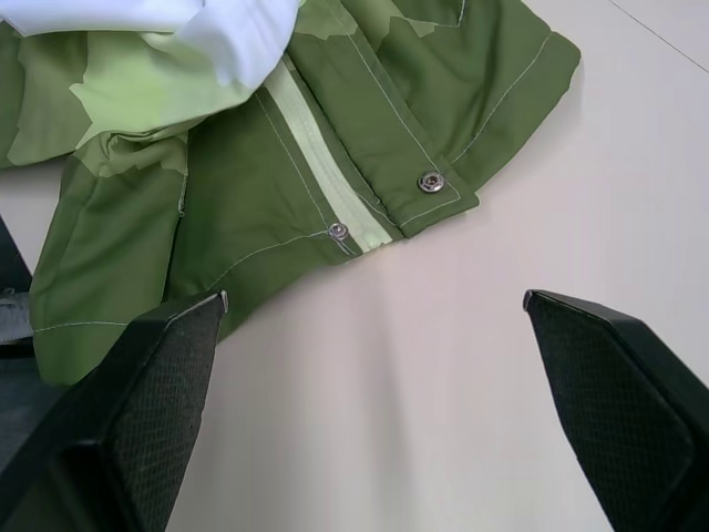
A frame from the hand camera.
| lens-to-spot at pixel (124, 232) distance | 0.190 m |
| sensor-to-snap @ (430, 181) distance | 0.214 m |
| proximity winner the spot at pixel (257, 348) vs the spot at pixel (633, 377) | the spot at pixel (633, 377) |
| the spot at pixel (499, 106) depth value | 0.226 m |
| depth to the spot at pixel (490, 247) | 0.212 m |
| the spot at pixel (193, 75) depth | 0.203 m |
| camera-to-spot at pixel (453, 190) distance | 0.213 m |
